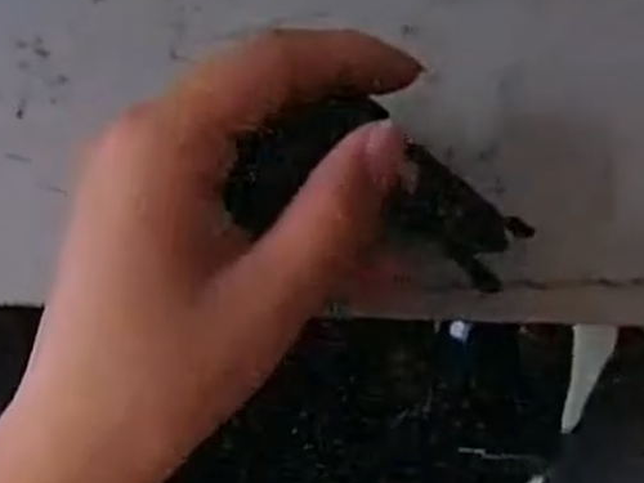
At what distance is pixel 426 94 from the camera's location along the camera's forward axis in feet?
0.92

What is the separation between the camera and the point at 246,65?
0.727ft

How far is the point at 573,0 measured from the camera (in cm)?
28.8

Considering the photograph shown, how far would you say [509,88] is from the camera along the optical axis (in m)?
0.28

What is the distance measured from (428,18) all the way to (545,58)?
0.117 ft

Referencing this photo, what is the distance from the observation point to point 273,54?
22.4cm

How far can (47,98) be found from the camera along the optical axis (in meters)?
0.27

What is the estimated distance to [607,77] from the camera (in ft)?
0.94

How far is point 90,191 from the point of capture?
0.21m

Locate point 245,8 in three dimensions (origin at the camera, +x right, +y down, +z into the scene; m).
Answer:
(-0.022, -0.067, 0.276)

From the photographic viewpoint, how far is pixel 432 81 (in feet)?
0.93

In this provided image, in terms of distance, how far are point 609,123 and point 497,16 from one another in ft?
0.14

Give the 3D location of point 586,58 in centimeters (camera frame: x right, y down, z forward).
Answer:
(7.5, -5.3, 28.8)

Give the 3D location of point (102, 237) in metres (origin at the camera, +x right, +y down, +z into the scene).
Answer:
(-0.049, -0.001, 0.212)

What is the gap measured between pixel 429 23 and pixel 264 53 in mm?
77
